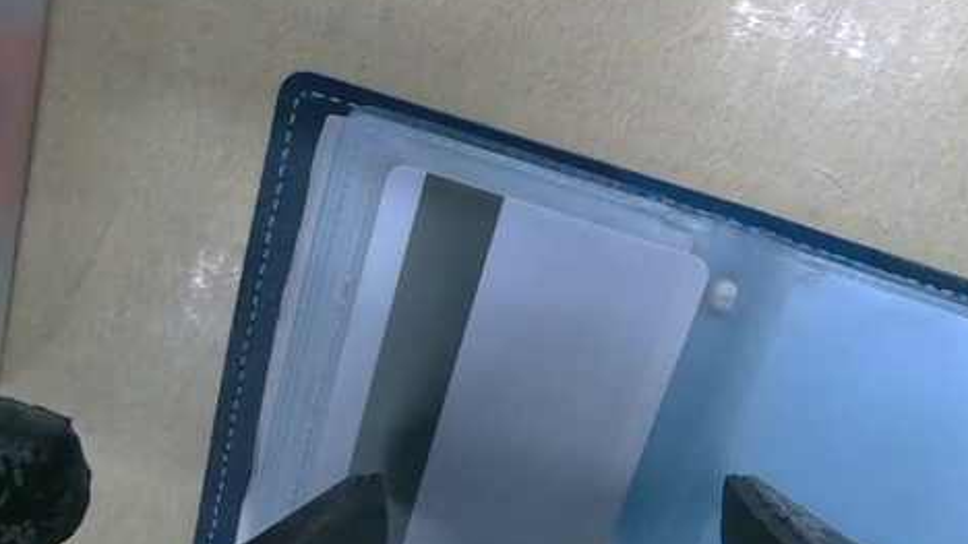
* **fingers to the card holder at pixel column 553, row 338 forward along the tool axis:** 2.1 centimetres.
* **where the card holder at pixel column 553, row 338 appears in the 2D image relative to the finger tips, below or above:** Above.
